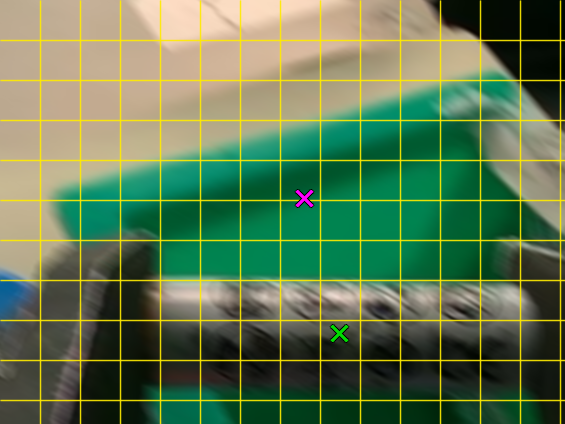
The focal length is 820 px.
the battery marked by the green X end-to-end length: 5 cm
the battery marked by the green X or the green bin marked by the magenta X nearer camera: The battery
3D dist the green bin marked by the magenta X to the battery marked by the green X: 10 cm
